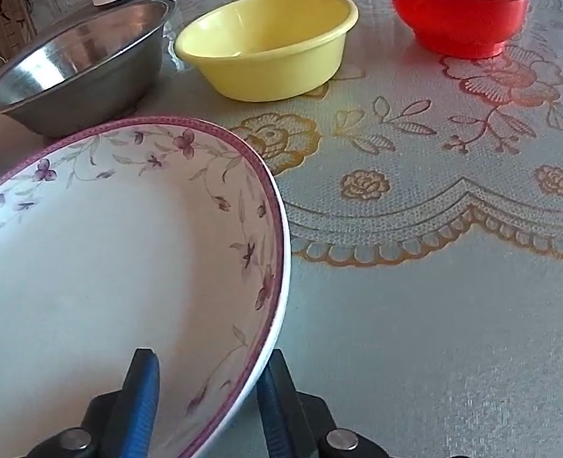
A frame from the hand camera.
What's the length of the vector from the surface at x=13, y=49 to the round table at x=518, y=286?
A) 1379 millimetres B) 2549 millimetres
B
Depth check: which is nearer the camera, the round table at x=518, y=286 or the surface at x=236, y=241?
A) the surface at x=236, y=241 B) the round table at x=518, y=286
B
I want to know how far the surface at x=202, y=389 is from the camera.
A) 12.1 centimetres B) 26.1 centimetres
A
